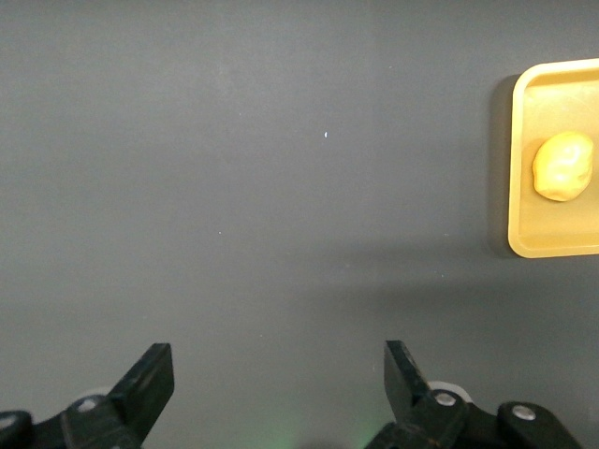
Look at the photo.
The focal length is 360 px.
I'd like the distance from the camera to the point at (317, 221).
Approximately 55.2 cm.
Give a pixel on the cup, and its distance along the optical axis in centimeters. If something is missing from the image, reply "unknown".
unknown
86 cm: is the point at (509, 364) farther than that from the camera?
nope
